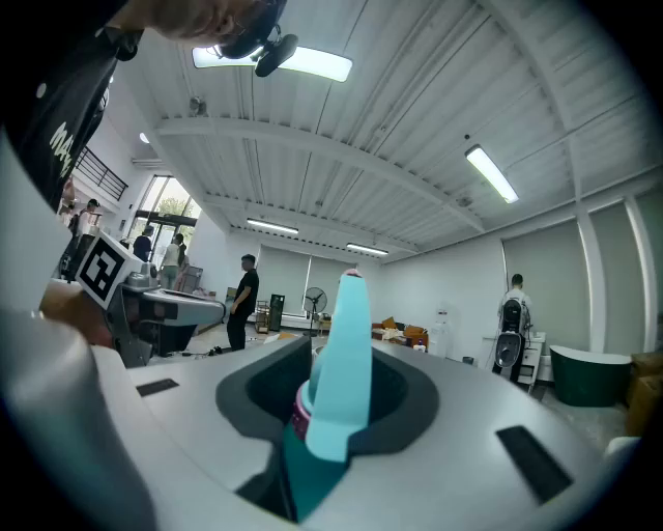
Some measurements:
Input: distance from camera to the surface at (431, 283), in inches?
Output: 139.5 inches
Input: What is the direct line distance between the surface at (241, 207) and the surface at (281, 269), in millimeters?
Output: 2421 millimeters
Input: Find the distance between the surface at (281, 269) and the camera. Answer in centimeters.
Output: 484.9 centimeters
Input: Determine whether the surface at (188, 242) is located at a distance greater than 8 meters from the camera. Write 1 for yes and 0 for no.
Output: 0
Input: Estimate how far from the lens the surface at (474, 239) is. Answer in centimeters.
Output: 259.6 centimeters
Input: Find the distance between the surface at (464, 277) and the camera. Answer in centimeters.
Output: 272.8 centimeters
